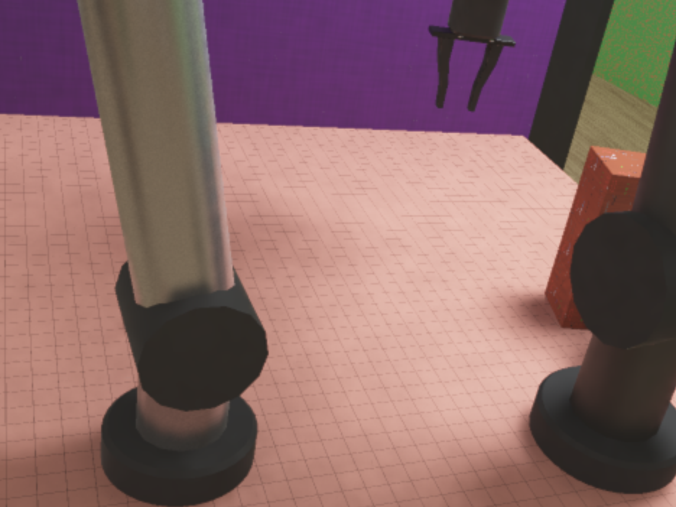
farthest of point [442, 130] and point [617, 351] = point [442, 130]
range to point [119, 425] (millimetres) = 649
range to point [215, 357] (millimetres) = 582
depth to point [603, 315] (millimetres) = 665
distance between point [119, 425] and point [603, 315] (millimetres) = 375
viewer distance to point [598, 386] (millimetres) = 702
